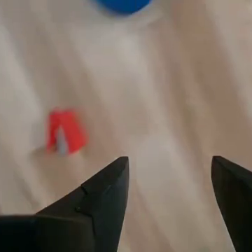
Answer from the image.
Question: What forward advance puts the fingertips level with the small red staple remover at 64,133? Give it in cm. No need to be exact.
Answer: 9 cm ahead.

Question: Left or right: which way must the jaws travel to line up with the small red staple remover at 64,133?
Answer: Pretty sure it's left.

